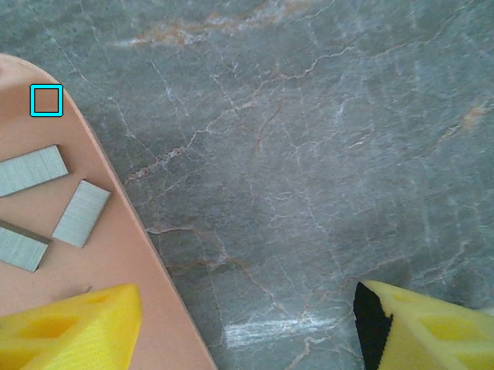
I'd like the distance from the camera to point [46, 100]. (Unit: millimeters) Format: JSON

{"answer_mm": 117}

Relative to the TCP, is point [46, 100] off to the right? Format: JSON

{"answer": false}

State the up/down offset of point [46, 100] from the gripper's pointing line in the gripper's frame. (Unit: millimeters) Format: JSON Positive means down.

{"down_mm": -51}

